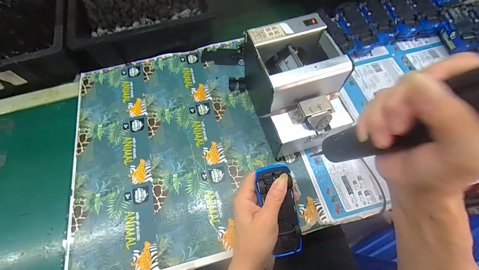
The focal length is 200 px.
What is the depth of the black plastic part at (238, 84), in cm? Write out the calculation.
Edge pixels: (228, 87), (246, 87)
True span ≈ 3.9 cm
Span in pixels = 246 - 228 = 18 px
Distance = focal length × true span / span in pixels = 200 × 3.9 / 18 = 43.3 cm
